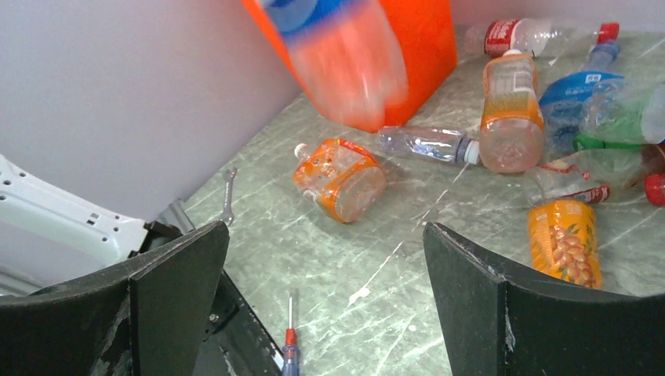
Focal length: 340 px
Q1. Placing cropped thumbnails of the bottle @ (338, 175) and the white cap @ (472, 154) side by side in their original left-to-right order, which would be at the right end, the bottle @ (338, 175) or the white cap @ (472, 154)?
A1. The white cap

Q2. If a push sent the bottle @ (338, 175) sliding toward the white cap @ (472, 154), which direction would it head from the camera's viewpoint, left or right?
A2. Right

